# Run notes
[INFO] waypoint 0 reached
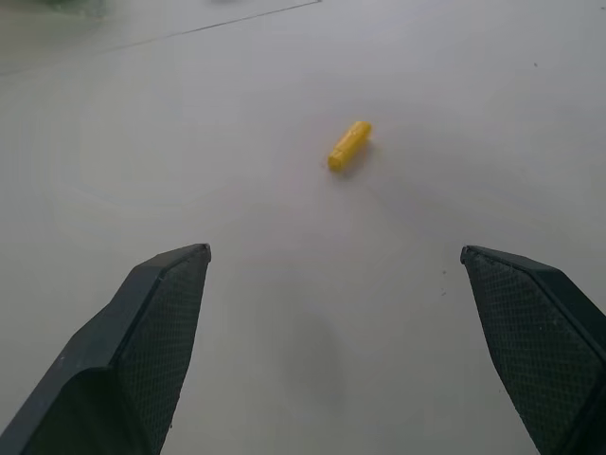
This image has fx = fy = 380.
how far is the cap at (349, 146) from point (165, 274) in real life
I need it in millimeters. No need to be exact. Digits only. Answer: 145
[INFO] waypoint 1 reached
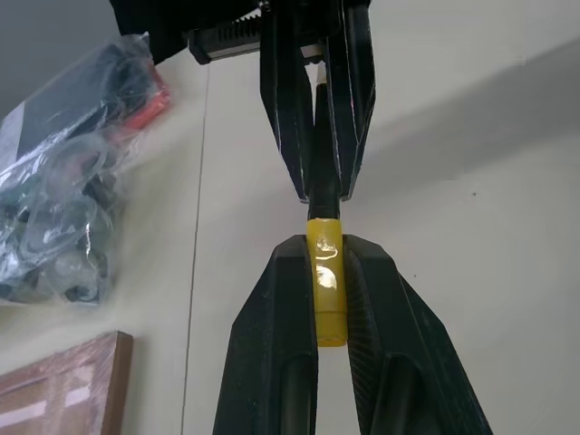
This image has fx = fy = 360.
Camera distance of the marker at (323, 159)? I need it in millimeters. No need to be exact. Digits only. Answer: 112
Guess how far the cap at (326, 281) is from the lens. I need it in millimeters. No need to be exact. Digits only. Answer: 89
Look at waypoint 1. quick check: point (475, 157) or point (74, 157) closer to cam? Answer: point (475, 157)
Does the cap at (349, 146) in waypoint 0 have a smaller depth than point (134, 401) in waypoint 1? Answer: Yes.
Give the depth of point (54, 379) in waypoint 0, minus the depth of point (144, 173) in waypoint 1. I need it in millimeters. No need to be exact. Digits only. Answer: -342
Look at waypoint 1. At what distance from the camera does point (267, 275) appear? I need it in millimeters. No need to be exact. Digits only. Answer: 78
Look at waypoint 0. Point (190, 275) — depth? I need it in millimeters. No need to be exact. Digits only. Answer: 87
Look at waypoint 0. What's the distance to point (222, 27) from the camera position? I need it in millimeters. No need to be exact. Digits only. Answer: 265
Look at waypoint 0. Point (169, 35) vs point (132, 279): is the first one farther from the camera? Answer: Yes.
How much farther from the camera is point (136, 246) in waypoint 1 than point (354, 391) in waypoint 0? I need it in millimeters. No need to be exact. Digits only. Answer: 208
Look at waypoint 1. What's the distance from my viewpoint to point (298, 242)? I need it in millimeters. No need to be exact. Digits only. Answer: 91
